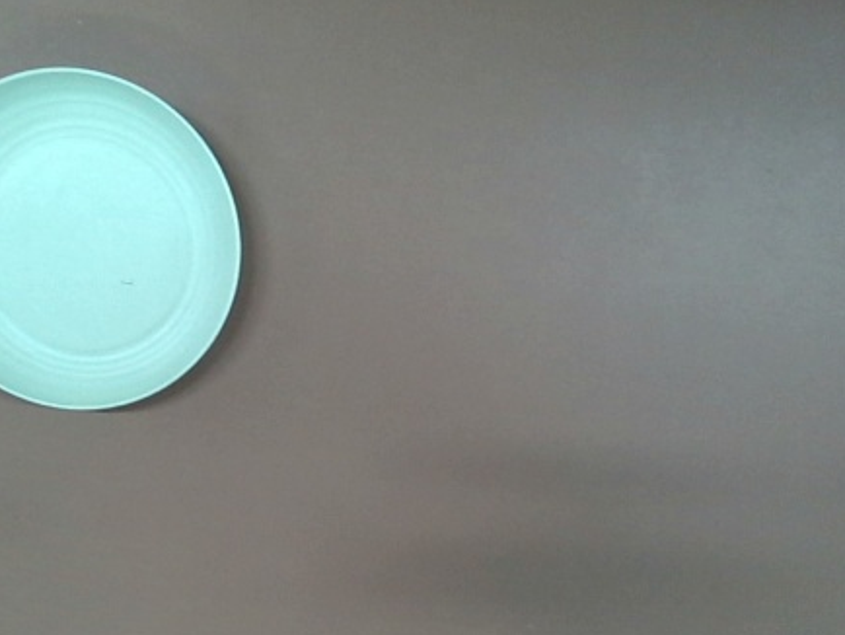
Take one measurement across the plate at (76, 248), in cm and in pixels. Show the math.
Real span ~ 22.7 cm
Edges: (73, 69), (73, 408)
Span in the image = 408 - 69 = 339 px
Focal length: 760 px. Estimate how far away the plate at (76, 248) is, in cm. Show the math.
Depth = focal length * real span / span in the image = 760 * 22.7 / 339 = 50.9 cm
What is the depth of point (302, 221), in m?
0.53
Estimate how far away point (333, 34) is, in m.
0.51
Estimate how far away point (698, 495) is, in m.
0.58
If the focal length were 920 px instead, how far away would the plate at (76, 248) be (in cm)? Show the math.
Depth = focal length * real span / span in the image = 920 * 22.7 / 339 = 61.6 cm
